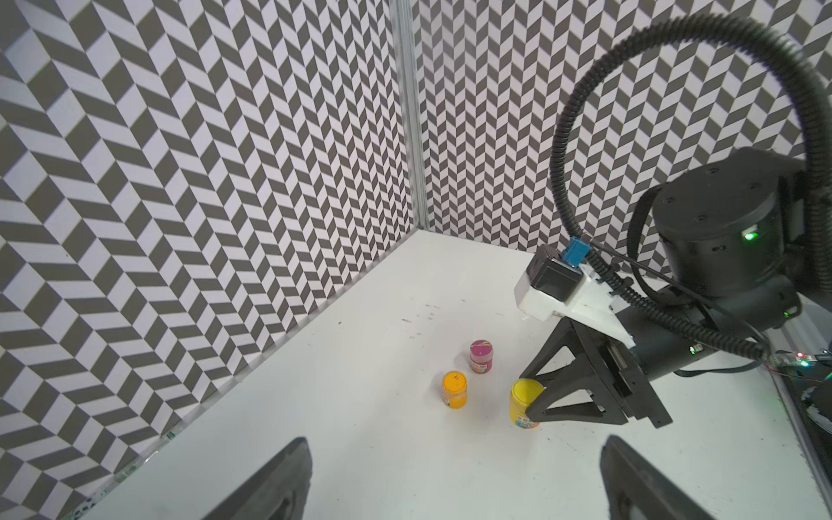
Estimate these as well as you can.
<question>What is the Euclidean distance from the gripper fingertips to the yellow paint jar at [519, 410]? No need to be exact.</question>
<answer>22 cm</answer>
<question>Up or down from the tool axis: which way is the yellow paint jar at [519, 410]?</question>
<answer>down</answer>
